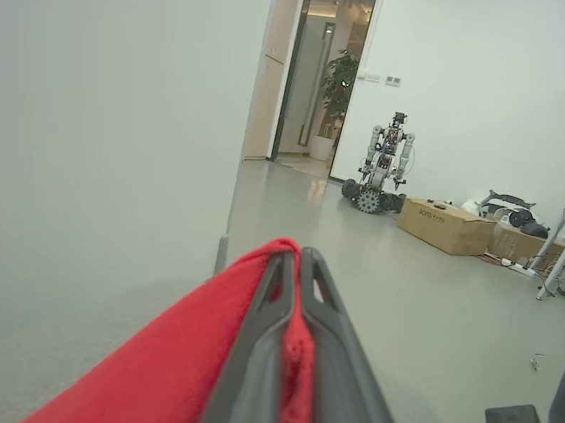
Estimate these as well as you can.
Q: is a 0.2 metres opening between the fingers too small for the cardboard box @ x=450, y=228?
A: Yes
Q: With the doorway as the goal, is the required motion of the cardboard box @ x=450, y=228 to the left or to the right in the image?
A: Left
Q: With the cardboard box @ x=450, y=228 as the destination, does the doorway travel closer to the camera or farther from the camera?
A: Closer
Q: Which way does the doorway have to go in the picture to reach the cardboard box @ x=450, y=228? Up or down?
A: Down
